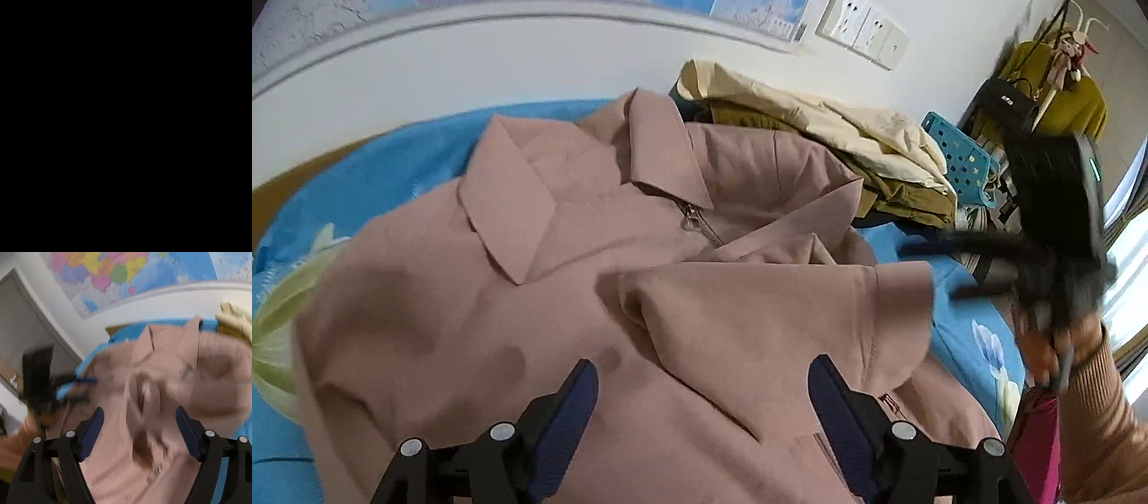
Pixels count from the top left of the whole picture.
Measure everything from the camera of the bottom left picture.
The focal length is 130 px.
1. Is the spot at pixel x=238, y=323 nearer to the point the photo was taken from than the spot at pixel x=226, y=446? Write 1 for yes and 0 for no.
0
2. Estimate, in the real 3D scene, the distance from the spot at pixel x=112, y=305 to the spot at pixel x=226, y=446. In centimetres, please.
63.7
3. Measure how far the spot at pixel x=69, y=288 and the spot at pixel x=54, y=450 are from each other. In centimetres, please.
86.5
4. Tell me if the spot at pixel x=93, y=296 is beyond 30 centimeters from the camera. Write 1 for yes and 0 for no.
1
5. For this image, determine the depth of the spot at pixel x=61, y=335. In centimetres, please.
134.4
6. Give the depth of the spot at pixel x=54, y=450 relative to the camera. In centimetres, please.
6.4
